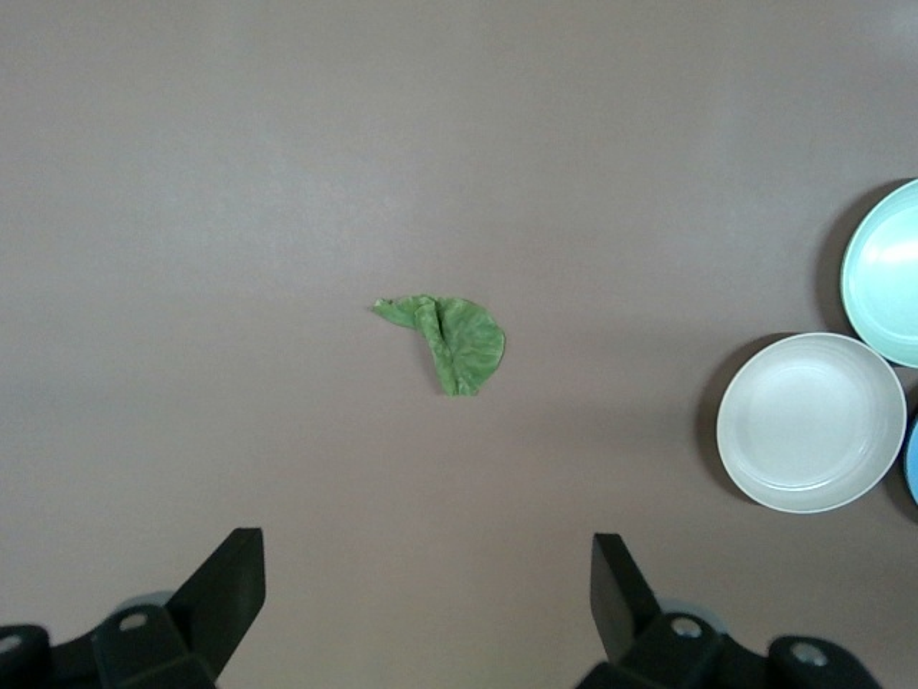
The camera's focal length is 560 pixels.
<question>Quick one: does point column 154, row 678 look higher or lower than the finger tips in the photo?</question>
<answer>lower</answer>
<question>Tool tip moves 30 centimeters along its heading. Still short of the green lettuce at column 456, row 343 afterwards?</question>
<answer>yep</answer>
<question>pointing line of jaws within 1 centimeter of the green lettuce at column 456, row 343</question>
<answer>nope</answer>
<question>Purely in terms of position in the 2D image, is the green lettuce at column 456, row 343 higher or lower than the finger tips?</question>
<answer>higher</answer>
